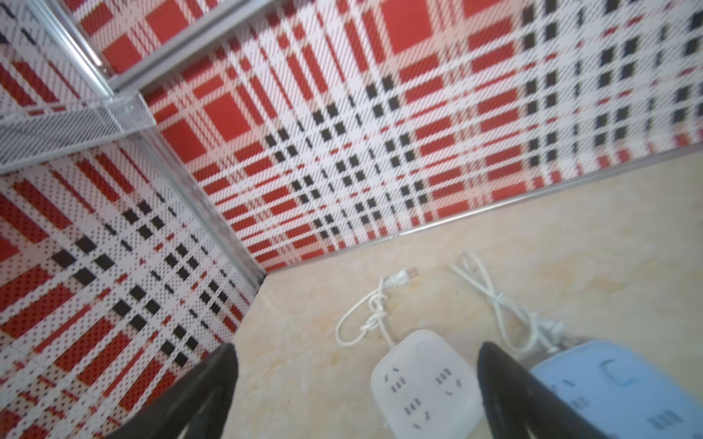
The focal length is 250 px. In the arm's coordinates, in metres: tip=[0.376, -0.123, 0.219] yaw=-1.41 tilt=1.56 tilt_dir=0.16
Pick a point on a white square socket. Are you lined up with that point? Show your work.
White square socket: pixel (426, 383)
Going straight down, the gripper lands: below the image
Offset right in the image ≈ 0.003 m
Offset up in the image ≈ 0.095 m
Image right, in the arm's axes = (cos(yaw), sin(yaw)) = (cos(-1.41), sin(-1.41)) = (0.160, -0.987)
Image up, in the arm's axes = (-sin(yaw), cos(yaw)) = (0.987, 0.160)
Move = offset right × image right + offset up × image up = 0.003 × (0.160, -0.987) + 0.095 × (0.987, 0.160) = (0.094, 0.012) m
Goal = tip + move = (0.376, -0.123) + (0.094, 0.012) = (0.470, -0.111) m
Distance to move = √(0.094² + 0.012²) = 0.095 m
Lined up (within 0.02 m)? 0.095 ≥ 0.02, so no
